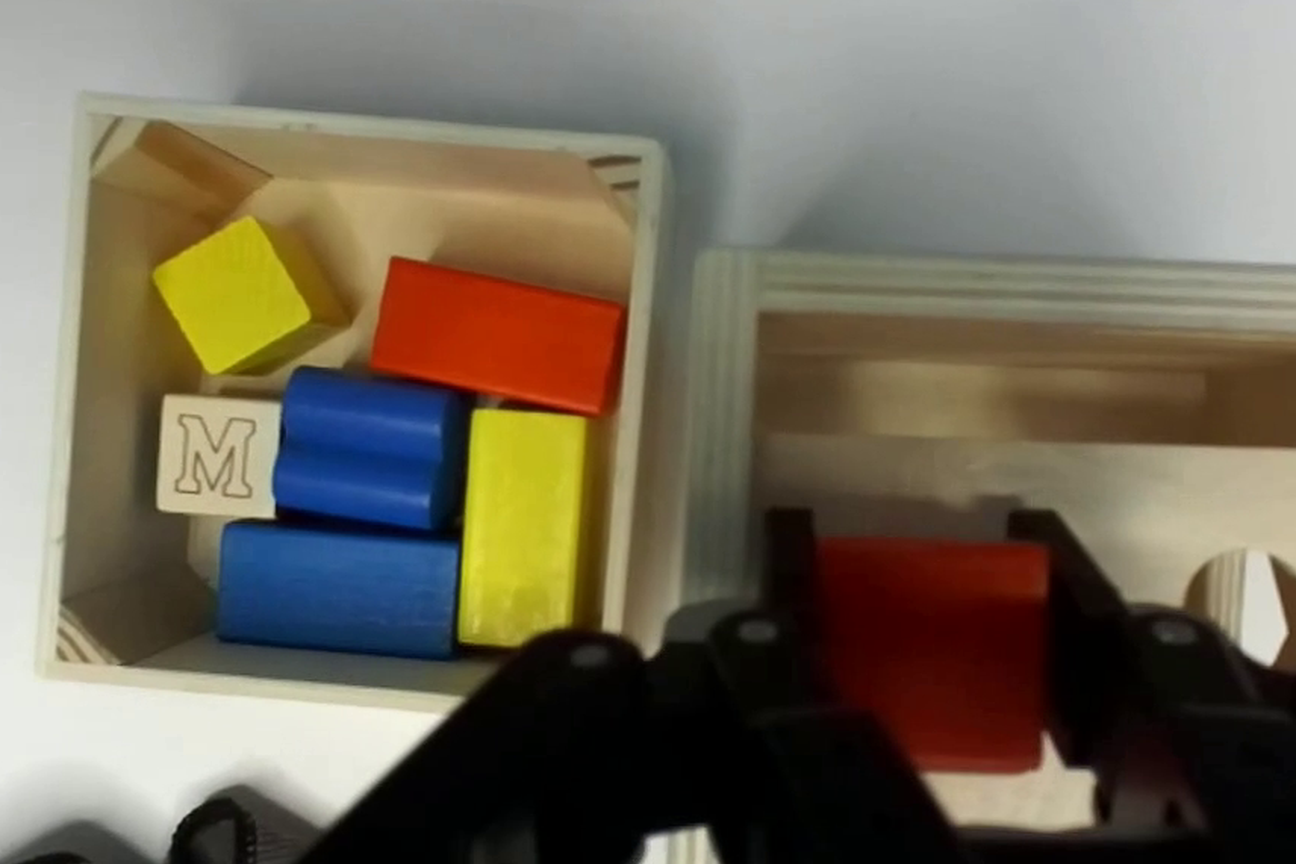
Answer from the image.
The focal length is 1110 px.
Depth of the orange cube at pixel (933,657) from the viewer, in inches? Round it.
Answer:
6 in.
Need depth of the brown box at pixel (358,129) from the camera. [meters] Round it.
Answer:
0.25 m.
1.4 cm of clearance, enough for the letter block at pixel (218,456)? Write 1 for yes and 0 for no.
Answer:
0
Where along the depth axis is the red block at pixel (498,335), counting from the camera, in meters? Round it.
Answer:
0.28 m.
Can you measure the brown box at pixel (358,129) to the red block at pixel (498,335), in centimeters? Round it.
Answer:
6 cm.
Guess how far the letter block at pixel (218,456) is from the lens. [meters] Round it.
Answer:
0.28 m.
